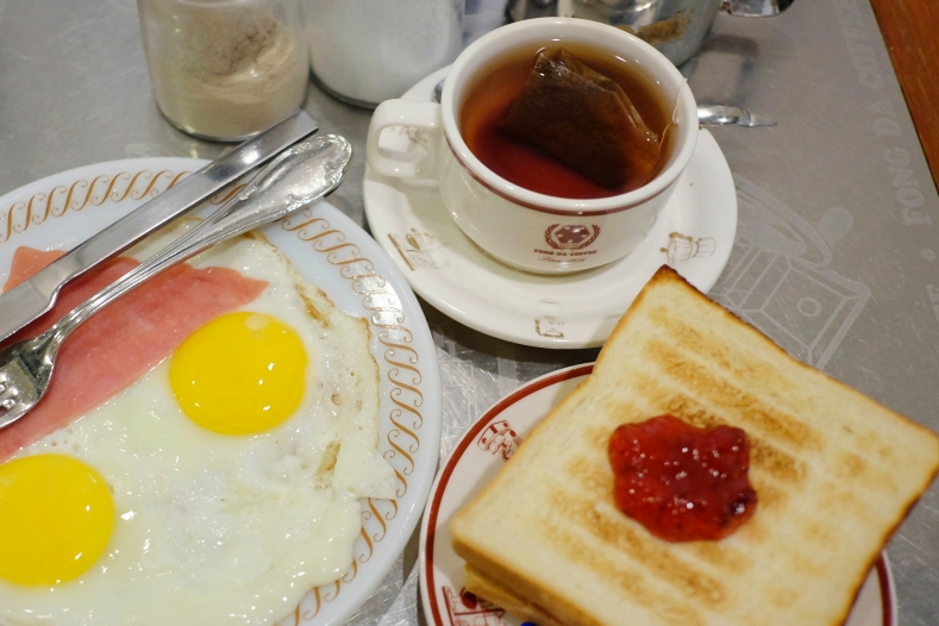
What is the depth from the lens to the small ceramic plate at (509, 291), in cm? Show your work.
Edge pixels: (371, 235), (737, 199)
Real size parallel to the image plane ≈ 14.7 cm
Size in the image = √((737 - 371)² + (235 - 199)²) = 368 px
Focal length ≈ 910 px
Distance = focal length · real size / size in the image = 910 · 14.7 / 368 = 36.4 cm
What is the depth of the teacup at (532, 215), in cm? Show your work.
Edge pixels: (366, 141), (697, 141)
Real size parallel to the image plane ≈ 12.4 cm
Size in the image = 697 - 366 = 331 px
Distance = focal length · real size / size in the image = 910 · 12.4 / 331 = 34.1 cm
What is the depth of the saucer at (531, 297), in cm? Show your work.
Edge pixels: (370, 232), (737, 196)
Real size parallel to the image plane ≈ 14.7 cm
Size in the image = √((737 - 370)² + (232 - 196)²) = 369 px
Distance = focal length · real size / size in the image = 910 · 14.7 / 369 = 36.3 cm
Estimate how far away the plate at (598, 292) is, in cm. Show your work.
Edge pixels: (369, 229), (737, 196)
Real size parallel to the image plane ≈ 14.8 cm
Size in the image = √((737 - 369)² + (229 - 196)²) = 369 px
Distance = focal length · real size / size in the image = 910 · 14.8 / 369 = 36.5 cm
